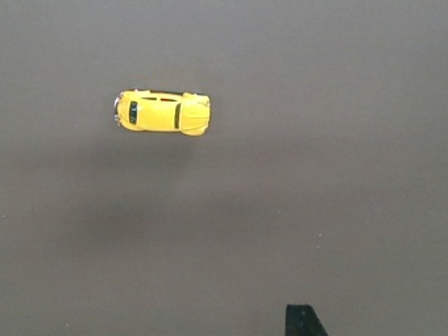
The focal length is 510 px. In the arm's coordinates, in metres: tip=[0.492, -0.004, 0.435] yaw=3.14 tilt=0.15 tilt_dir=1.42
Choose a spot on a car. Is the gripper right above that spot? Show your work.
Car: at (162, 112)
Spot straight below the gripper: (167, 85)
Gap right in the image: about -0.006 m
Gap up in the image: about -0.024 m
Image right, in the arm's axes = (cos(yaw), sin(yaw)) = (cos(3.14), sin(3.14)) = (-1.000, 0.002)
Image up, in the arm's axes = (-sin(yaw), cos(yaw)) = (-0.002, -1.000)
Move = gap right * image right + gap up * image up = -0.006 * (-1.000, 0.002) + (-0.024) * (-0.002, -1.000) = (0.006, 0.024) m
Goal = tip + move = (0.492, -0.004) + (0.006, 0.024) = (0.498, 0.020) m
Length of the move = sqrt(0.006^2 + 0.024^2) = 0.025 m
Lined up (within 0.02 m)? 0.025 >= 0.02, so no
